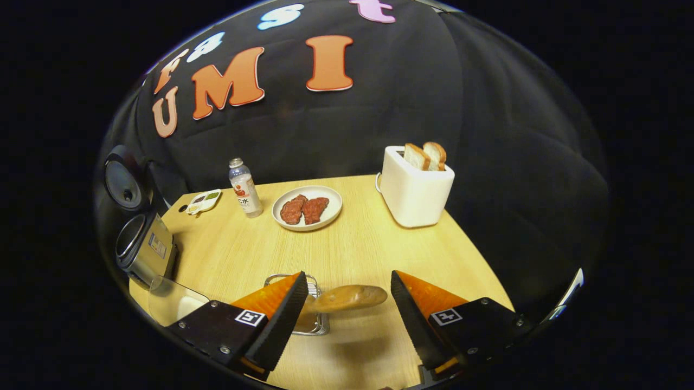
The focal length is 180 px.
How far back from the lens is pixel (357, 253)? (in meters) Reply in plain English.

Pixel (357, 253) has a depth from the camera of 0.338 meters.

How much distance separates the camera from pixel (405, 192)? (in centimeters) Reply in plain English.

The depth of pixel (405, 192) is 34.4 centimeters.

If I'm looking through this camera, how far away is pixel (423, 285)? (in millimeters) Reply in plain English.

In this image, the depth of pixel (423, 285) is roughly 109 millimeters.

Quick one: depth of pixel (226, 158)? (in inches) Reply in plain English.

The estimated depth of pixel (226, 158) from the camera is 22.8 inches.

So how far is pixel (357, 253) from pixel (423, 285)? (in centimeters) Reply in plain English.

Pixel (357, 253) and pixel (423, 285) are 23.8 centimeters apart.

